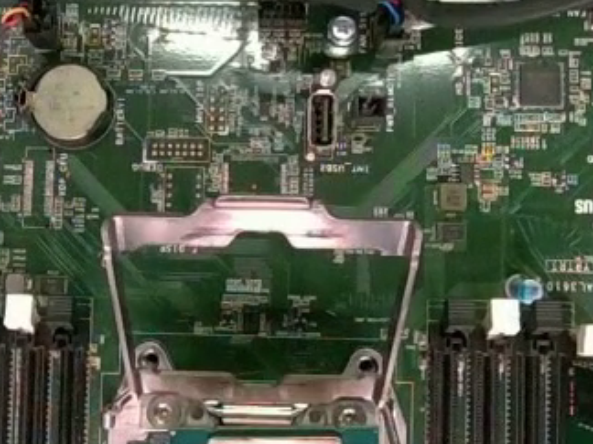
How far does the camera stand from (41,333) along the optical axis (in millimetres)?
175

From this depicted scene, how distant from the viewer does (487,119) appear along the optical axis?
194 mm

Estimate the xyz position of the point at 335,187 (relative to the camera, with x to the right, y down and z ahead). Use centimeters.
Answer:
(1.0, -0.9, 19.1)

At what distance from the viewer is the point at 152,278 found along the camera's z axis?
0.187 m

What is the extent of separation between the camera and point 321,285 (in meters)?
0.188

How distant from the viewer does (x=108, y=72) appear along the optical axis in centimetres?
19.1

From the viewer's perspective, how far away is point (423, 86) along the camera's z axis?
0.194 m

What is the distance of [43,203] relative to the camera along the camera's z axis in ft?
0.613

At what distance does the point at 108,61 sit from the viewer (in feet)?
0.627

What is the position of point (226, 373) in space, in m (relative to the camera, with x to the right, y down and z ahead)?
(-0.018, 0.039, 0.185)

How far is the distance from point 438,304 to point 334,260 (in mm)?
29

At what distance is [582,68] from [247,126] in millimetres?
89

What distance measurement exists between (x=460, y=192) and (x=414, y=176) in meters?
0.012

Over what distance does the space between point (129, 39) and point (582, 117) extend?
12.1cm

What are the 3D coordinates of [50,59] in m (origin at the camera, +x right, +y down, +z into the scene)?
(-0.066, -0.044, 0.191)

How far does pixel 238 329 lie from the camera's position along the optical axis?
0.187 metres

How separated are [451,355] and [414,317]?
1.3cm
